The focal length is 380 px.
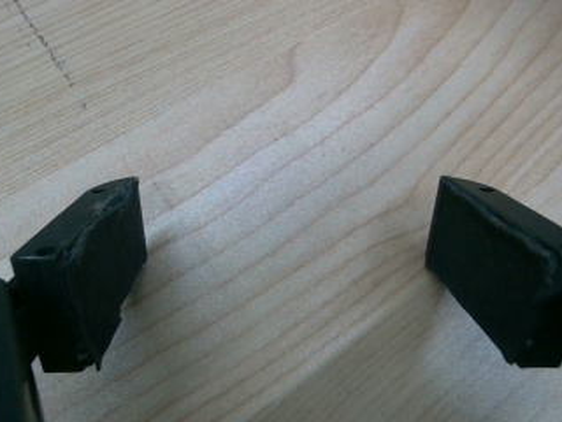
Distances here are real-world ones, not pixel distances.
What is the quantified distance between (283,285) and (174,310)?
0.028 metres

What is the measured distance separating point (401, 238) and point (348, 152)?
0.030 metres

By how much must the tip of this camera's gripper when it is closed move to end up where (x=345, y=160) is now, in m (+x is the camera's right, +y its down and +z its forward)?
(0.020, -0.010, 0.008)

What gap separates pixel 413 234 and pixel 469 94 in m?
0.057

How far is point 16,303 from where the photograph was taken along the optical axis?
0.060 m

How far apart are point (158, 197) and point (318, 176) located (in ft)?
0.153

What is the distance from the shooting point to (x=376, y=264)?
0.103 m

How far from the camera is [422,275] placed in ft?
0.335

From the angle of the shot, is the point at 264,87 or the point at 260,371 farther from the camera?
the point at 264,87

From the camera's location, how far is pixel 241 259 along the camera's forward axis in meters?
0.101

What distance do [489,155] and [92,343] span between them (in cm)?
11.8

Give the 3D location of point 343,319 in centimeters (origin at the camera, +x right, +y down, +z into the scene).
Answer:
(1.5, 2.7, 9.6)

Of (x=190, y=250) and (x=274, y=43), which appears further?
(x=274, y=43)

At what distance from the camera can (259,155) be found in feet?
0.376

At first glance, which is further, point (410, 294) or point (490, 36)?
point (490, 36)

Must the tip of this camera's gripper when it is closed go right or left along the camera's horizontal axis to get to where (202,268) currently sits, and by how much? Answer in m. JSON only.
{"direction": "left", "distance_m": 0.020}

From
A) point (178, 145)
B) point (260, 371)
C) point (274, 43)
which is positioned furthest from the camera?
point (274, 43)

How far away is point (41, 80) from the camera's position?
0.122 m

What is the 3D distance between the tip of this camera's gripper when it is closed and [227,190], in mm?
15

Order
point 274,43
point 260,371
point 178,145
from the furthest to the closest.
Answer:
point 274,43 > point 178,145 > point 260,371

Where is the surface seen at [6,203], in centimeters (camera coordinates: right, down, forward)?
(-7.8, -0.2, 10.3)

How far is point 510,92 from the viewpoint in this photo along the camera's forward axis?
0.131 meters

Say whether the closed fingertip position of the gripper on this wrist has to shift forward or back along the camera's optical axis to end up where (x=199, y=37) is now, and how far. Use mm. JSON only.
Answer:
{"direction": "forward", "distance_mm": 26}

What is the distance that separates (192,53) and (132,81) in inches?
0.90

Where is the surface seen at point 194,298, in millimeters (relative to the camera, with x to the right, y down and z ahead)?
(-22, 22, 96)

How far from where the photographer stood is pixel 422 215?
0.109 metres

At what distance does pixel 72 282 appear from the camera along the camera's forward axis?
0.197 feet
